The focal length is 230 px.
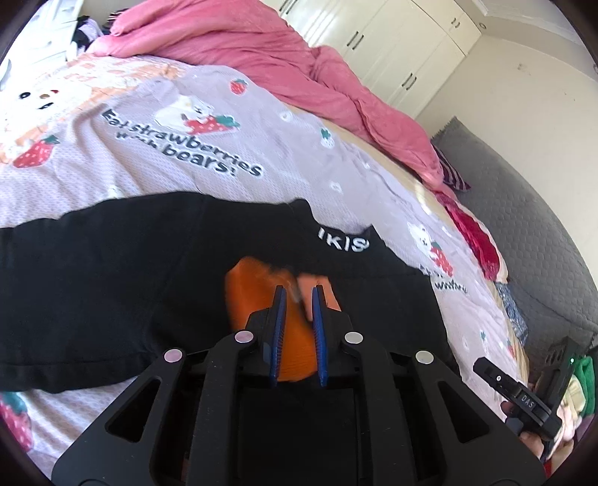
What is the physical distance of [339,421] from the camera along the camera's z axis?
5.49 inches

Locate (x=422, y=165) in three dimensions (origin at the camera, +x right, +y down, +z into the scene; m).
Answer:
(0.629, -0.370, 1.013)

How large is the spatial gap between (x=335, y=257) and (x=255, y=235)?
0.106m

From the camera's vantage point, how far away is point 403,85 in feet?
6.658

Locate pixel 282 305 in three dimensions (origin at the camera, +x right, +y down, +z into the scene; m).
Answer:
(-0.007, 0.030, 0.102)

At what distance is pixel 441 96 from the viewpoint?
1976mm

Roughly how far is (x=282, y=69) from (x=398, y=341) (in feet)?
2.984

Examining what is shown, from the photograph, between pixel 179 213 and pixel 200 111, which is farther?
pixel 200 111

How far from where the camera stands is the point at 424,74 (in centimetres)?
188.1

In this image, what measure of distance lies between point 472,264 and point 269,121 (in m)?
0.794

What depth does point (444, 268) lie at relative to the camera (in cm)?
47.4

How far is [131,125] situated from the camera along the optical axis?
0.753 feet

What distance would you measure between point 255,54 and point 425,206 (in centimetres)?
87.9

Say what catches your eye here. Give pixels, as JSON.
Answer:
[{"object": "orange cuff", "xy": [258, 299]}]

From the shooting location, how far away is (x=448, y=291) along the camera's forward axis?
0.403 metres

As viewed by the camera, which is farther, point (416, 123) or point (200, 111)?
point (416, 123)

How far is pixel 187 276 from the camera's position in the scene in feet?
0.499

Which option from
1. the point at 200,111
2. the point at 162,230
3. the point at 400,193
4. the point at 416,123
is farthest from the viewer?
the point at 416,123
